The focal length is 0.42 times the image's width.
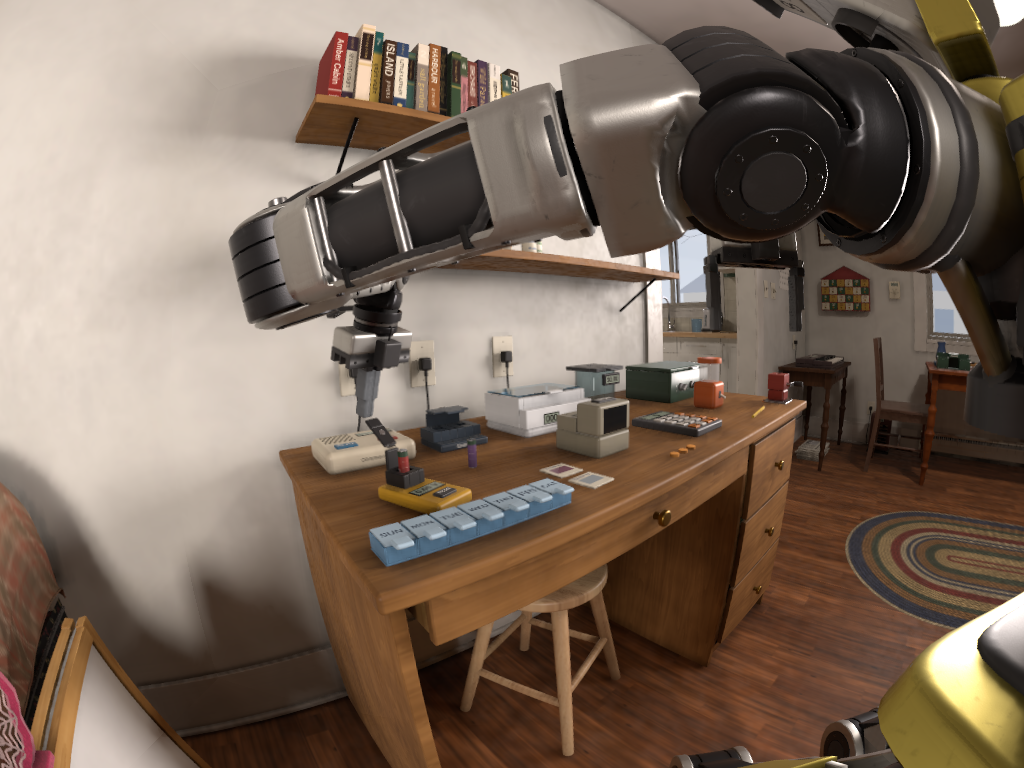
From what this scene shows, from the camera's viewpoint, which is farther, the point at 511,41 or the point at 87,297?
the point at 511,41

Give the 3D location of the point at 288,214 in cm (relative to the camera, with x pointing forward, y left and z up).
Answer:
(22.8, 13.7, 10.4)

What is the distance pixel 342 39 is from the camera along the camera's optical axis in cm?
67.5

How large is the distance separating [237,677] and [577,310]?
1.472 meters

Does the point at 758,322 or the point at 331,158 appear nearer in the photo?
the point at 331,158

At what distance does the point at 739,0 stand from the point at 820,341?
286.5 centimetres

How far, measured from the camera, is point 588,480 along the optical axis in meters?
0.630

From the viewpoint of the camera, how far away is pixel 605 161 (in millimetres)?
152

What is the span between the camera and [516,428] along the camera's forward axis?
922 mm

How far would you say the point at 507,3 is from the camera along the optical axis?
1099 mm

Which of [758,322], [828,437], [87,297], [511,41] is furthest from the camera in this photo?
[828,437]

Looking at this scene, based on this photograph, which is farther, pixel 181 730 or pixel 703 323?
pixel 703 323

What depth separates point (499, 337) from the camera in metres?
1.199

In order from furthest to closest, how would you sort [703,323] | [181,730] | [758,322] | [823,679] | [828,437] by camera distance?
1. [703,323]
2. [828,437]
3. [758,322]
4. [823,679]
5. [181,730]

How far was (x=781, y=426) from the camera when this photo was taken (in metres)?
1.061

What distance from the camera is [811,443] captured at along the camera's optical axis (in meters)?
2.791

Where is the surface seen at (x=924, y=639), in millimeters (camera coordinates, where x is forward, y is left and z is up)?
(782, -1357, -841)

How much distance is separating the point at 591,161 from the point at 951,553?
2351 mm

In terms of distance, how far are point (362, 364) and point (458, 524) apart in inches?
10.12

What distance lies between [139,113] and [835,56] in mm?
1137

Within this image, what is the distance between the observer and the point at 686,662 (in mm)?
1046

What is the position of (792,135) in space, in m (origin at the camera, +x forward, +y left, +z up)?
(0.121, -0.106, 0.094)

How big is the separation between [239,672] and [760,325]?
297.4 cm
